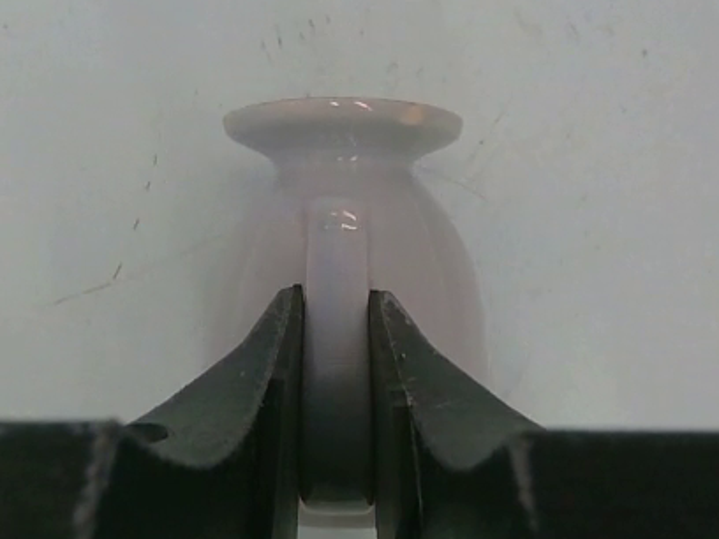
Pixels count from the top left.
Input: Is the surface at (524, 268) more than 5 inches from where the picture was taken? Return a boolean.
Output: true
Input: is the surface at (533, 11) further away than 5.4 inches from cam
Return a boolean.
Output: true
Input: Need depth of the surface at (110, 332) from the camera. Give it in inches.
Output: 9.8 inches.
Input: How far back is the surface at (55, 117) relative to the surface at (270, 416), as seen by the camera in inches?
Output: I'd say 7.4 inches.
